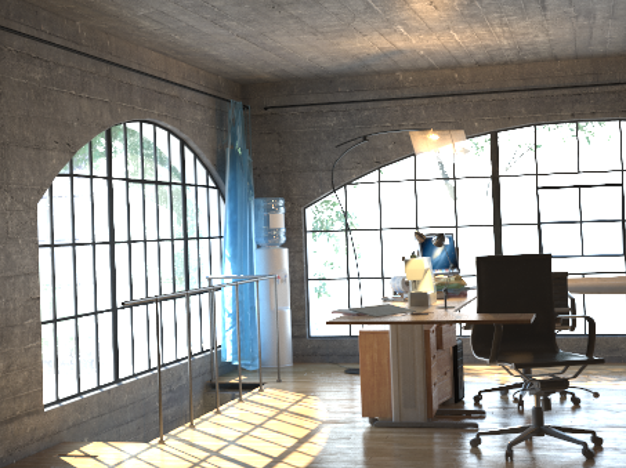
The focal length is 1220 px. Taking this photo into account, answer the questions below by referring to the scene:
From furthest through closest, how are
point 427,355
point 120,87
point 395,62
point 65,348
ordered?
point 65,348
point 395,62
point 120,87
point 427,355

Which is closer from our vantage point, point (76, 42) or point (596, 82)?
point (76, 42)

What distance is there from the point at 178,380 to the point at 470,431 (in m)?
2.71

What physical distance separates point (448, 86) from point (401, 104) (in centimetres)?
43

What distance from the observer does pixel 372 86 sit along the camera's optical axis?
10738 millimetres

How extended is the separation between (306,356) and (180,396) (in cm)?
205

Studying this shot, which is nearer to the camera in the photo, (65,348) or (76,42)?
(76,42)

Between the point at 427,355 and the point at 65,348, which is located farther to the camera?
the point at 65,348

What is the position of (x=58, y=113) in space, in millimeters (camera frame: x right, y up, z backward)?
(-1500, 711, -7089)

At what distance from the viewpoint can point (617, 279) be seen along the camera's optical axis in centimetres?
894

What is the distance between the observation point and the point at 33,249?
670cm

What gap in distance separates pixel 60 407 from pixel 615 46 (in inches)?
207

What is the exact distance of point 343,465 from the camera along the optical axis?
242 inches

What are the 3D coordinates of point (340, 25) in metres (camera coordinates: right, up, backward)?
(0.18, 1.37, -8.04)

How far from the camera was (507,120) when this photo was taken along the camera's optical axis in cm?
1049

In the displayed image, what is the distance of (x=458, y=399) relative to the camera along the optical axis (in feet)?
26.9

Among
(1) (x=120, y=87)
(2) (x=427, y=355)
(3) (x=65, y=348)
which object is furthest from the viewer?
(3) (x=65, y=348)

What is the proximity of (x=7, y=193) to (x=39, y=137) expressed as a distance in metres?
0.54

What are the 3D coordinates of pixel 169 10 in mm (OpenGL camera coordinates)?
(-852, 1329, -7172)

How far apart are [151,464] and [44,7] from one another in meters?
2.66

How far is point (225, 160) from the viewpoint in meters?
10.4

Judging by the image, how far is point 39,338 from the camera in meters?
6.74

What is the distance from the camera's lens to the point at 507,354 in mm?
6660
